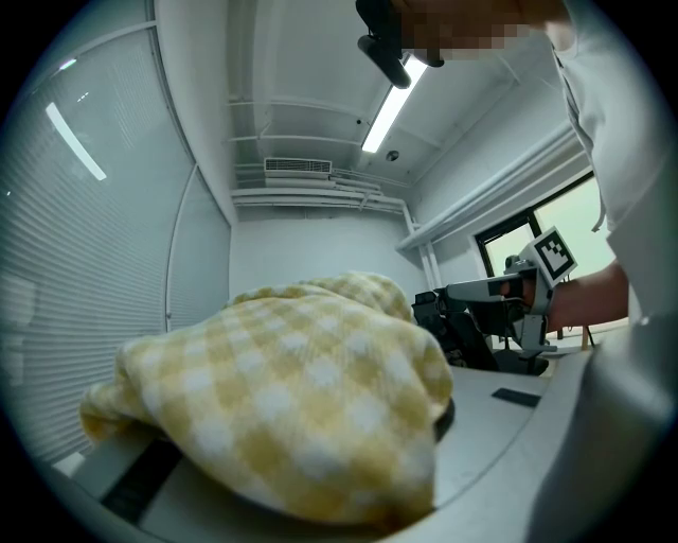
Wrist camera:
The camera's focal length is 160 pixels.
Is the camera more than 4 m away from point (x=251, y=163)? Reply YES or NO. NO
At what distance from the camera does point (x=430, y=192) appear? 2.29 m, roughly.
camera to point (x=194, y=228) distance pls 0.98 m.
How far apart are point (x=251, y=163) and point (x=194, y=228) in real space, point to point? Just about 1.65 m.
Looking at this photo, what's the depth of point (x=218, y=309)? Estimated at 1.33 m.
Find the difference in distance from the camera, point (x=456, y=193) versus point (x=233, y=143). About 0.32 m further away.
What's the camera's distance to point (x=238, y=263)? Its depth is about 1.92 m.
